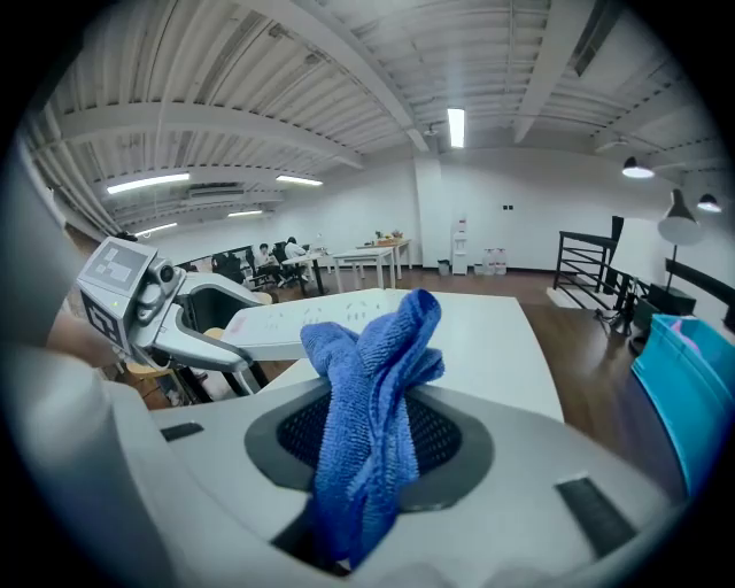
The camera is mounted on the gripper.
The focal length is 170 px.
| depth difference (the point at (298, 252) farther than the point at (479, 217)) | 70 cm |
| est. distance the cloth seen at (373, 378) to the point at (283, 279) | 455 cm |
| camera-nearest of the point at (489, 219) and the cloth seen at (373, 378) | the cloth seen at (373, 378) |
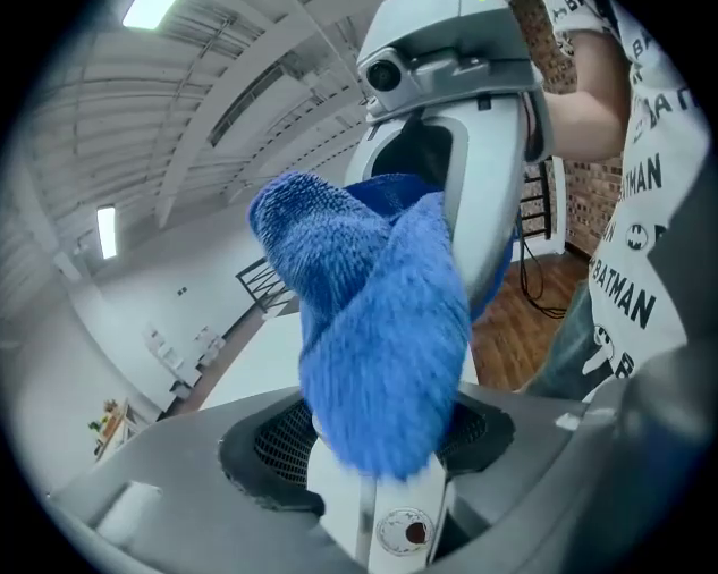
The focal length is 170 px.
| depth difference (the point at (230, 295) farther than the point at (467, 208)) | 314 cm |
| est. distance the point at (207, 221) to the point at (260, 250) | 142 cm |
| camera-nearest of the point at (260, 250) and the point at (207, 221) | the point at (207, 221) |
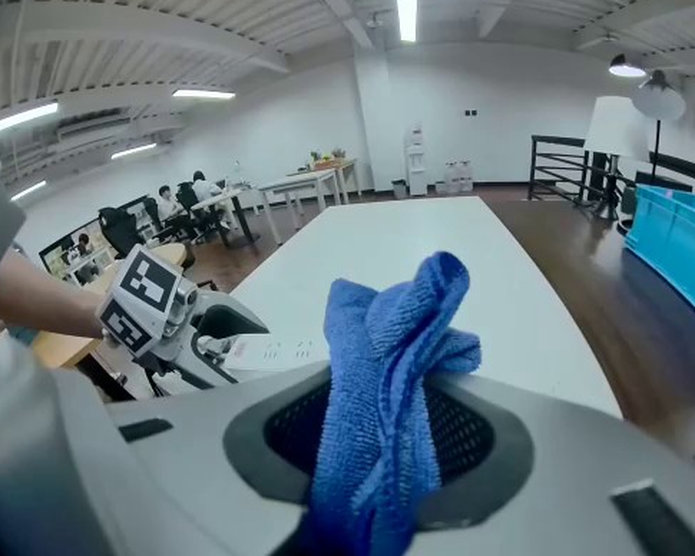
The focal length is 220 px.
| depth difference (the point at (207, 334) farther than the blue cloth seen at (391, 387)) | 20 cm |
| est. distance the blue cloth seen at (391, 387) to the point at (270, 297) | 37 cm |
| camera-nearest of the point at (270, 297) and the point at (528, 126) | the point at (270, 297) |
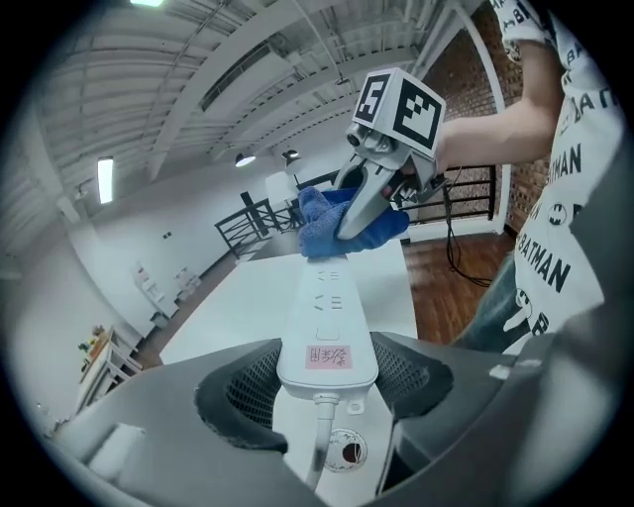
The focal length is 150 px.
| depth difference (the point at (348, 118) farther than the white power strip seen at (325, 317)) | 342 cm |
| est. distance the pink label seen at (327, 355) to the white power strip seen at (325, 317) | 3 cm |
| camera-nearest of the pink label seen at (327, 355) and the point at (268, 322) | the pink label seen at (327, 355) |
